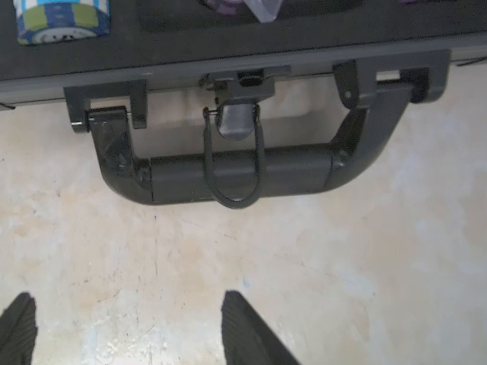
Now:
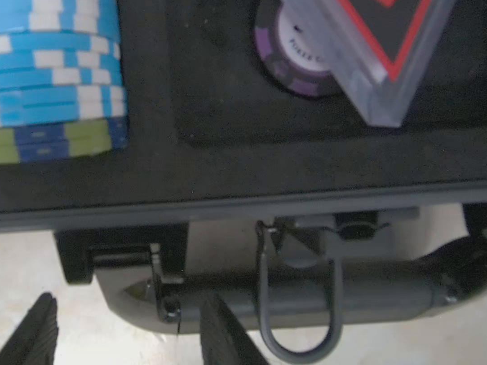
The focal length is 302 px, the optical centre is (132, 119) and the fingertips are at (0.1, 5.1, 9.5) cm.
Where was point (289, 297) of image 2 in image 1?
[228, 165]
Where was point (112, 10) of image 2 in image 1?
out of view
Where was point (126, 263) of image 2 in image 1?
[110, 117]
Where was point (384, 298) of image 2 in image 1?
[297, 163]
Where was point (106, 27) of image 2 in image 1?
out of view
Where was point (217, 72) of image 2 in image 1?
out of view
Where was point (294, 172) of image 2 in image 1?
[211, 46]
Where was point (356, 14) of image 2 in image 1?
out of view
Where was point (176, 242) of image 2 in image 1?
[141, 96]
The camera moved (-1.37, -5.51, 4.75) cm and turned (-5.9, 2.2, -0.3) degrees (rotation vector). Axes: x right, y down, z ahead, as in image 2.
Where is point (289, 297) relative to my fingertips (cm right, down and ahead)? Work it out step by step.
Same point in image 1: (228, 165)
Lens distortion: small
With the camera's turn undone = (228, 165) rotated by (5.9, -2.2, 0.3) degrees = (214, 134)
Disparity in y = 134 - 297 = -163 px
Pixels from centre = 134 - 119 = 15 px
Depth = (focal length * move down - pixels from centre * move ahead) / disparity = (302 * (-5.51) - 15 * 4.75) / (-163) = (-1664.02 - 71.25) / (-163) = -1735.27 / (-163) = 10.6 cm
Right of the camera: about 5.5 cm
Down from the camera: about 5.8 cm
From the fingertips = (right, down, depth) - fingertips = (5.5, 5.8, 10.6) - (0.1, 5.1, 9.5) = (5.4, 0.7, 1.1) cm
Between the fingers? no
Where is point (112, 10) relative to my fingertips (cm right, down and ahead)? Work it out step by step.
Same point in image 1: out of view, so can't triangulate
Depth by eye: about 7.8 cm
Right of the camera: about -0.5 cm
Down from the camera: about -2.6 cm
From the fingertips = (right, down, depth) - fingertips = (-0.5, -2.6, 7.8) - (0.1, 5.1, 9.5) = (-0.6, -7.7, -1.7) cm
Between the fingers? no
